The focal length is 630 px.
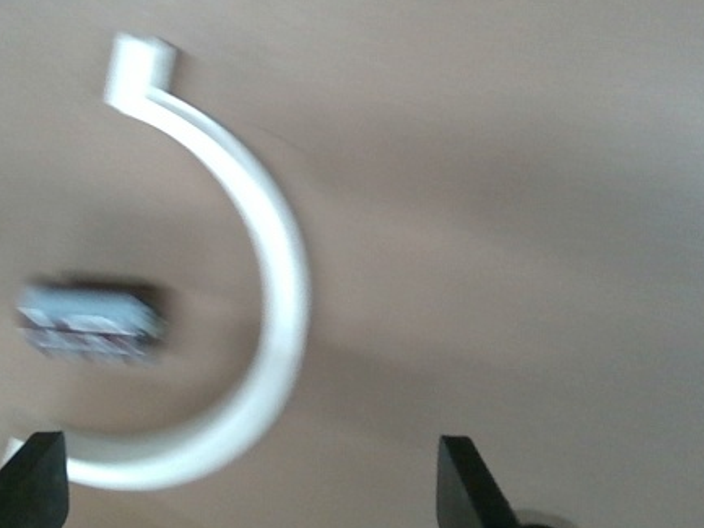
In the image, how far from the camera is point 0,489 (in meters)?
0.12

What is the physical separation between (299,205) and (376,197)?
0.096 feet

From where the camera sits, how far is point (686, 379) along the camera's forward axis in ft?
0.85

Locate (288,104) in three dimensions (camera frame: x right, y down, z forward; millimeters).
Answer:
(-24, -59, 230)

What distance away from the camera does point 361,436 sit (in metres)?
0.27

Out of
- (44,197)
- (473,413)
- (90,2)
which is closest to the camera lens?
(90,2)

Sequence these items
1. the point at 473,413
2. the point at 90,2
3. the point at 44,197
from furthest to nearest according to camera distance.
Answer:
the point at 473,413, the point at 44,197, the point at 90,2

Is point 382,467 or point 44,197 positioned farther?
point 382,467

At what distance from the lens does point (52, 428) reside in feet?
0.90

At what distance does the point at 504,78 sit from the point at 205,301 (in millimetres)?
142

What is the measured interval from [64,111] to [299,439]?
16.5 cm

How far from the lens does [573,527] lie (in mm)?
279

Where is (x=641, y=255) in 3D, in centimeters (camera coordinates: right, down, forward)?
(10.7, -0.3, 24.5)

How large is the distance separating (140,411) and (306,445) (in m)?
0.07

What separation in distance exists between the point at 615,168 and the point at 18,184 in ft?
0.75

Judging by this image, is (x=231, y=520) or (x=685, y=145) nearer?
(x=685, y=145)

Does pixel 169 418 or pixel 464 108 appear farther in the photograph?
pixel 169 418

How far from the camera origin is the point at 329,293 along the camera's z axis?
25.1 cm

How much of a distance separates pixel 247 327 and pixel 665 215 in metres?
0.16

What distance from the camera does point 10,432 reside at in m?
0.28

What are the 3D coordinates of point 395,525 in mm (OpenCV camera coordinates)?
(18, 114, 283)

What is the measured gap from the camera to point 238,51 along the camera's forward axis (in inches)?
8.82

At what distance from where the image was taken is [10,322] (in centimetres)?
25.8
